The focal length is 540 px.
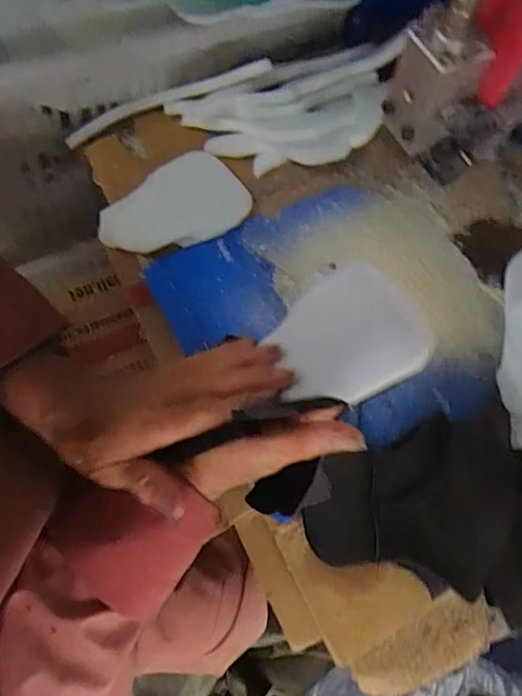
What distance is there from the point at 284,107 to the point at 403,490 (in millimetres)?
431

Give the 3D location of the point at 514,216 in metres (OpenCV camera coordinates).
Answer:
(0.292, -0.151, 0.624)

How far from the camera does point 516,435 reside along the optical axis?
49.5 cm

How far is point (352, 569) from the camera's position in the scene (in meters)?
0.48

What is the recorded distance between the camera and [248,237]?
0.60 meters

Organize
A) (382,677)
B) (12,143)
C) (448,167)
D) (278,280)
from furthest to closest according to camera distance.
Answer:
(12,143)
(278,280)
(382,677)
(448,167)

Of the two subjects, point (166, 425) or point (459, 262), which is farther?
point (459, 262)

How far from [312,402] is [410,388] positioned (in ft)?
0.78

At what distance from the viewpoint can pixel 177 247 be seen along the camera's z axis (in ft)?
1.94

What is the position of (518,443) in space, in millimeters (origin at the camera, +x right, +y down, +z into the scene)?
(233, 86, 491)

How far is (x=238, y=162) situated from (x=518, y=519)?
46.5 centimetres

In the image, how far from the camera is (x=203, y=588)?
1.821ft

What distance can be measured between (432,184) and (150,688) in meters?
0.90

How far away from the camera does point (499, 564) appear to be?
0.43 m

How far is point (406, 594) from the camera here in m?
0.48

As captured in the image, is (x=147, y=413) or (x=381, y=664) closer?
(x=147, y=413)

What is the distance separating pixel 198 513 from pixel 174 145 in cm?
46.6

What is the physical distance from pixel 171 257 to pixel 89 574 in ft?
1.12

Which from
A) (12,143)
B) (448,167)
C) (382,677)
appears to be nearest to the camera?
(448,167)

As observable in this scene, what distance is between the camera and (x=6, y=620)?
12.75 inches

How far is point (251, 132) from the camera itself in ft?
2.05

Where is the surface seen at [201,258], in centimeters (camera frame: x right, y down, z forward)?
(-6.5, -9.7, 58.8)

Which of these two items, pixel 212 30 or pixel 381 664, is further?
pixel 212 30
